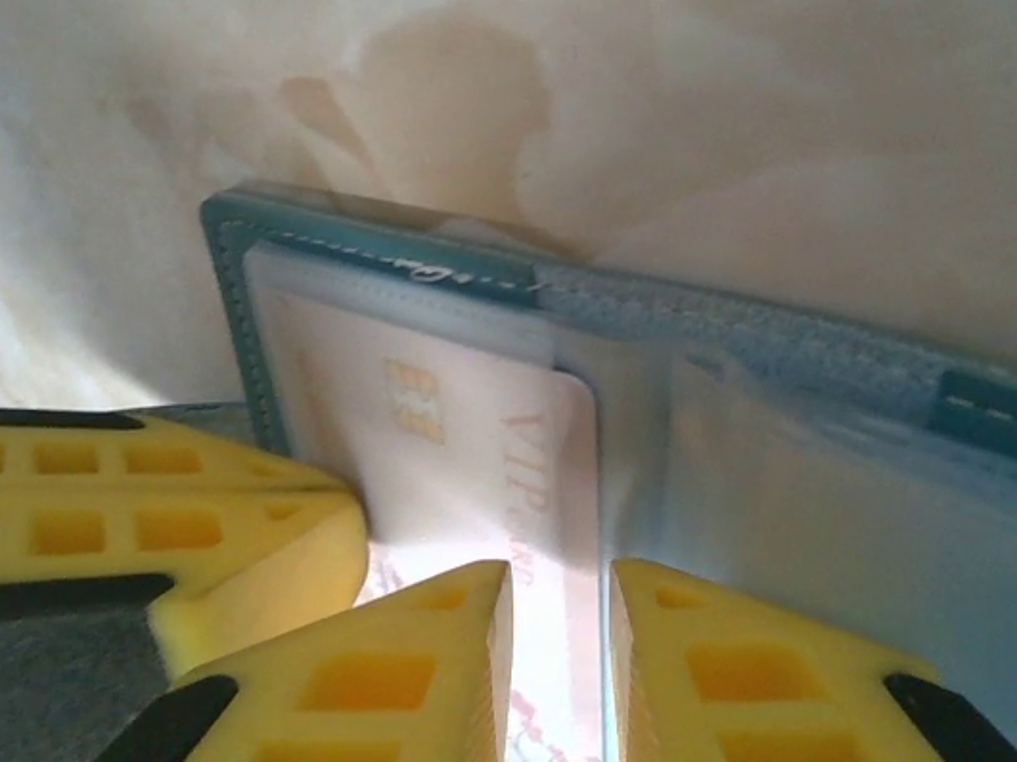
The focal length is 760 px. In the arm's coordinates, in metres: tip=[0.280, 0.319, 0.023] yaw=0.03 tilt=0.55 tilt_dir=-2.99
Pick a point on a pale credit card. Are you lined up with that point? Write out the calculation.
Pale credit card: pixel (466, 445)
Spot straight below the gripper: (582, 567)
Gap right in the image: about -0.018 m
Gap up in the image: about 0.014 m
Image right, in the arm's axes = (cos(yaw), sin(yaw)) = (cos(0.03), sin(0.03)) = (1.000, 0.030)
Image up, in the arm's axes = (-sin(yaw), cos(yaw)) = (-0.030, 1.000)
Move = gap right * image right + gap up * image up = -0.018 * (1.000, 0.030) + 0.014 * (-0.030, 1.000) = (-0.018, 0.013) m
New position = tip + move = (0.280, 0.319) + (-0.018, 0.013) = (0.262, 0.332) m
Length of the move = sqrt((-0.018)^2 + 0.013^2) = 0.022 m
Lined up (within 0.02 m)? 0.022 >= 0.02, so no
